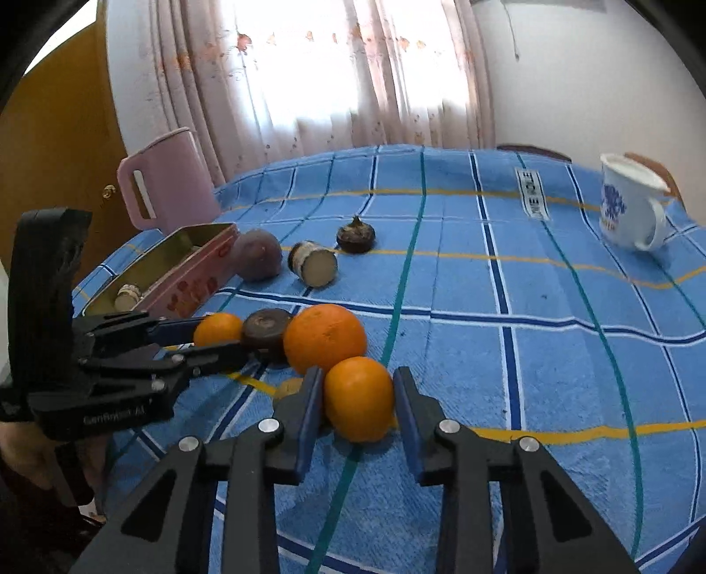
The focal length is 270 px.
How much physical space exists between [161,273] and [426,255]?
13.92 inches

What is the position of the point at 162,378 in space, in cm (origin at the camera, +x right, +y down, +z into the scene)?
(-9.7, 3.7, 10.6)

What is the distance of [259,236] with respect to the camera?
23.2 centimetres

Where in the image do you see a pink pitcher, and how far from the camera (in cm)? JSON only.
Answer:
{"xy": [166, 181], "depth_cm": 38.5}

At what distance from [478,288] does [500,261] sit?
47mm

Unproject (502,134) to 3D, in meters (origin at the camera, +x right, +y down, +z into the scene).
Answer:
(1.314, -1.514, 1.803)

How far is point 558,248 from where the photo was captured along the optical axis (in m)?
0.211

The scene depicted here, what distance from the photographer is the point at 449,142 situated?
1.658m

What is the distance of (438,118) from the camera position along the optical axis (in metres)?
1.485

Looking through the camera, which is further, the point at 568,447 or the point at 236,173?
the point at 236,173

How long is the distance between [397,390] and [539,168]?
0.379 metres

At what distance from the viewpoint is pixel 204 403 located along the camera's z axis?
0.149 metres

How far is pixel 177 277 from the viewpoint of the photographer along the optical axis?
0.697ft

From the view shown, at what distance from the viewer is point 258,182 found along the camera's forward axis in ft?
1.562

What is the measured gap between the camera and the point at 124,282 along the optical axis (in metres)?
0.262

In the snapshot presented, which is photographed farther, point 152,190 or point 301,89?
point 301,89

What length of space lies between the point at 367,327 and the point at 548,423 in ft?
0.419

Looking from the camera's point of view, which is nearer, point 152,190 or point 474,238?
point 474,238
